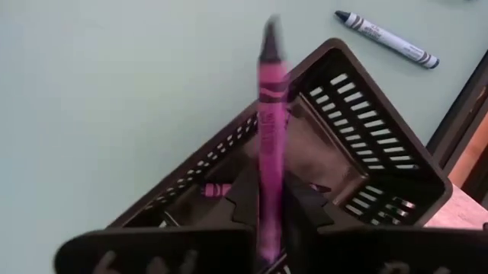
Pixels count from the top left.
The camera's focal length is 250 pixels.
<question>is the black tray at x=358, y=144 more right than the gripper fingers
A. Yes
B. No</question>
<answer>A. Yes</answer>
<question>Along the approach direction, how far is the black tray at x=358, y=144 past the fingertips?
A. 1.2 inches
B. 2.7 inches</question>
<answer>B. 2.7 inches</answer>
